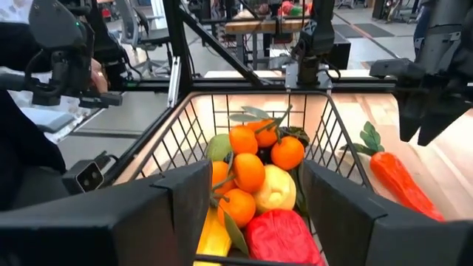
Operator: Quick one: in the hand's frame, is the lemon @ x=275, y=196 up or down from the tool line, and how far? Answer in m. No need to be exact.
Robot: Down 0.10m.
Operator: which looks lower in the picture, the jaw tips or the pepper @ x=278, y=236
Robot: The pepper @ x=278, y=236.
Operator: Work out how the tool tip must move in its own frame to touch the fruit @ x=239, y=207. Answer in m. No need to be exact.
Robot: Left 0.01m, down 0.10m and forward 0.11m.
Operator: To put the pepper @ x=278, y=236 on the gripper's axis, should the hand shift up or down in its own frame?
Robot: Down.
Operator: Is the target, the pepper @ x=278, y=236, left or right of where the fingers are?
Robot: Right.
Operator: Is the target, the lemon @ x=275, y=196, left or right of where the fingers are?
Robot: Right.
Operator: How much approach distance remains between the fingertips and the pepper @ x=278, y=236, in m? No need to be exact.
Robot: Approx. 0.08m.
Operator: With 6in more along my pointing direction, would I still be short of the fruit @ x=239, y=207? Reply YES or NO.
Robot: NO.
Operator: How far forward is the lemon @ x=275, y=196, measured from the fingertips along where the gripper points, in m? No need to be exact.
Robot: Approx. 0.13m.
